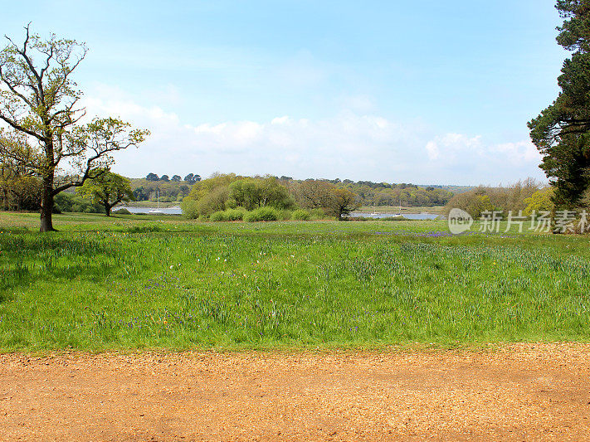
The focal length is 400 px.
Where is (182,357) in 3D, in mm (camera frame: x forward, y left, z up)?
(6044, 1717, -2073)

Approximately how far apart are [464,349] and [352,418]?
3105 mm

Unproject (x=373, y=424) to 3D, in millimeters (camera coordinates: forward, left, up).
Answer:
(3985, -790, -2055)

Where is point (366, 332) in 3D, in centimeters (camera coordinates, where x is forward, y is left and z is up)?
(702, -127, -198)

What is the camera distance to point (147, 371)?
5.52m

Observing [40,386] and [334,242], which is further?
[334,242]

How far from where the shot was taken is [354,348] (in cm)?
637

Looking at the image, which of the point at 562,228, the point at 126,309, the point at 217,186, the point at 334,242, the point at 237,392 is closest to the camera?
the point at 237,392

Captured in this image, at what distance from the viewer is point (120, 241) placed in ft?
40.6

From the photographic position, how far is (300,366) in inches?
223

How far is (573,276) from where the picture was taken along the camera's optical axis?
10127mm

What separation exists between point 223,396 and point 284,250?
7.79m

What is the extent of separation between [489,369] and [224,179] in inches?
2935

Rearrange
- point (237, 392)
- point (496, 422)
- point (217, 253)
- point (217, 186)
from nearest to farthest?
1. point (496, 422)
2. point (237, 392)
3. point (217, 253)
4. point (217, 186)

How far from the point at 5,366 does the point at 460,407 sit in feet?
20.0

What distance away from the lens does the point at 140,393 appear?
189 inches

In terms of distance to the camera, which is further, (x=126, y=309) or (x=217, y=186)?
(x=217, y=186)

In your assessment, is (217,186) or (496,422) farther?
(217,186)

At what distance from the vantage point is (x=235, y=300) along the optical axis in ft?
27.6

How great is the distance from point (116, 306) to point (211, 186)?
233 feet

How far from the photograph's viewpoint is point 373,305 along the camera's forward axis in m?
8.28

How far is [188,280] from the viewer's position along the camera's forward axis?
960 centimetres

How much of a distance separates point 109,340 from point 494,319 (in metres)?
7.05
